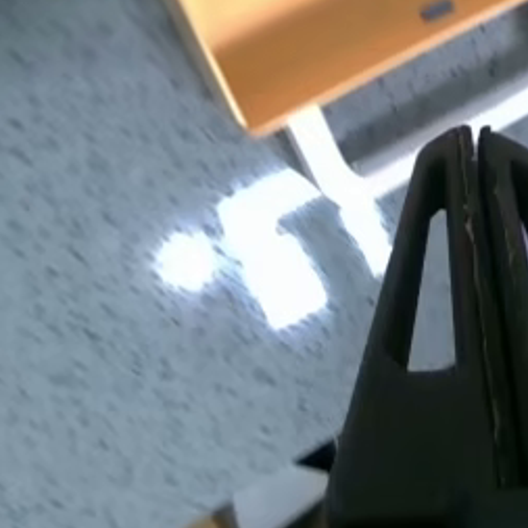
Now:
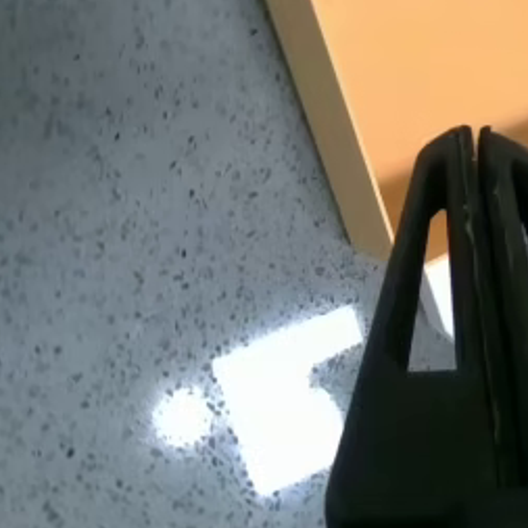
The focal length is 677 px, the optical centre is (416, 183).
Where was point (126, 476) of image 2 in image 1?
out of view
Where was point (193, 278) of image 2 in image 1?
[33, 151]
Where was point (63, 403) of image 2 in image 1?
out of view
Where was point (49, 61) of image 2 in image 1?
out of view
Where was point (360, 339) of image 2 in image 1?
[240, 205]
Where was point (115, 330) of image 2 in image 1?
out of view
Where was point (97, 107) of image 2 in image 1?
out of view
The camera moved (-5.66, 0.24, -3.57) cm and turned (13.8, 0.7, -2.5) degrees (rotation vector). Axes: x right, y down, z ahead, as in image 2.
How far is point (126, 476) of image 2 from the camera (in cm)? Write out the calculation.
Same point in image 1: out of view, so can't triangulate
Depth by eye ≈ 28.0 cm
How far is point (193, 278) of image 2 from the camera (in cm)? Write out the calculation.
Same point in image 1: (33, 151)
Lens distortion: small
Corrected for the turn = (33, 151) rotated by (-13.8, -0.7, 2.5) degrees = (14, 299)
Disparity in x = 14 - 193 = -179 px
Pixels from centre = 14 - 416 = -402 px
Depth = (focal length · move right - pixels from centre · move ahead) / disparity = (677 · (-5.66) - (-402) · (-3.57)) / (-179) = (-3831.82 - 1435.14) / (-179) = -5266.96 / (-179) = 29.4 cm
